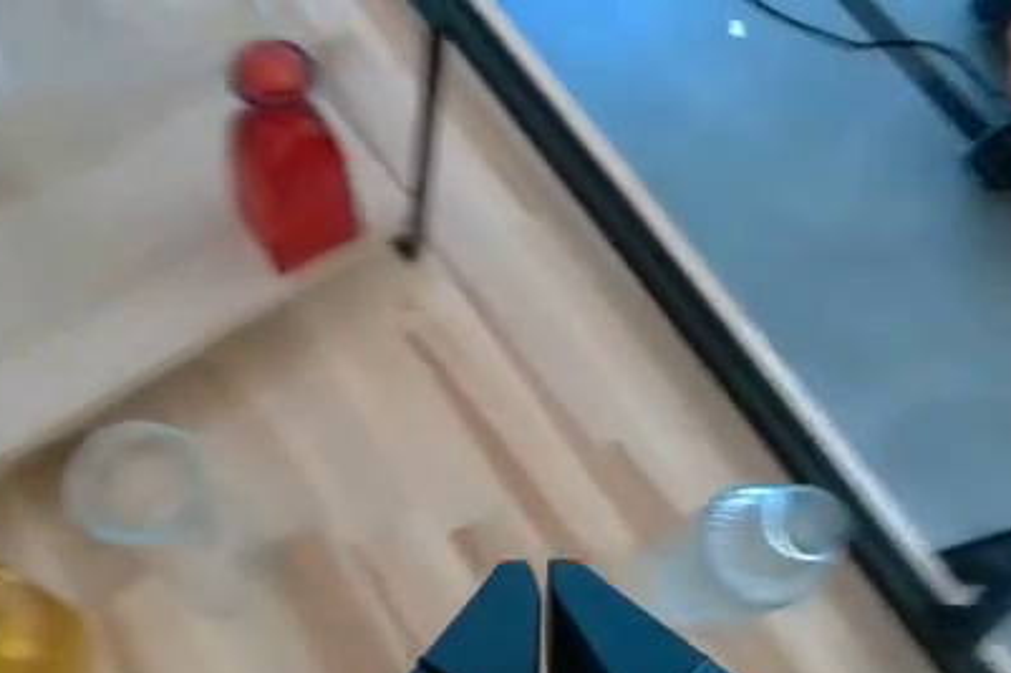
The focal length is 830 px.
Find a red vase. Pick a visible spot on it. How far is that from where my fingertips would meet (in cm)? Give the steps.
Where the fingertips would meet: at (541, 596), depth ≈ 10.9 cm
Red vase: at (291, 185), depth ≈ 38.5 cm
Ahead = object depth − fingertip depth = 38.5 − 10.9 = 27.6 cm
Right of the fingertips ≈ -9.0 cm
Down from the fingertips ≈ -14.5 cm
Total distance = √(ahead² + right² + down²) = √(27.6² + (-9.0)² + (-14.5)²) = 32.5 cm
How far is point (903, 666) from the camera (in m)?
0.44
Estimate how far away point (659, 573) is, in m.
0.45
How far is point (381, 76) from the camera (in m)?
0.54
